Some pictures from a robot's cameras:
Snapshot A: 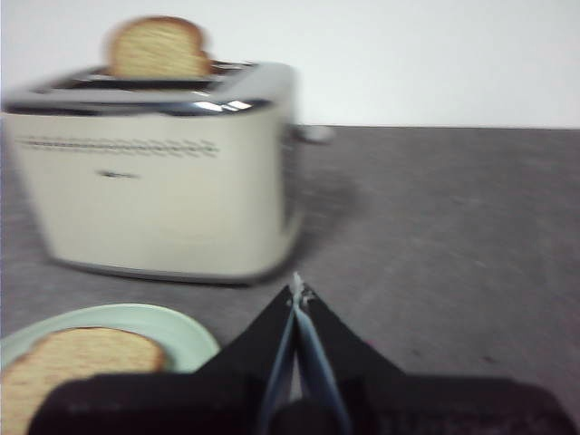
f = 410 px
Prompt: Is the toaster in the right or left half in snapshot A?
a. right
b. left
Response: b

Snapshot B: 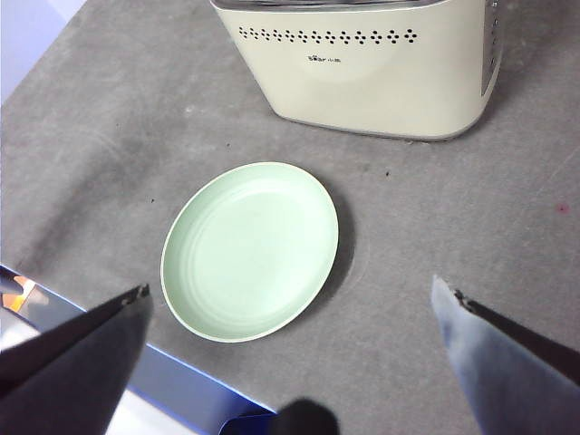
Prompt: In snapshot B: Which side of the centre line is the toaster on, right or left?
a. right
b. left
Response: a

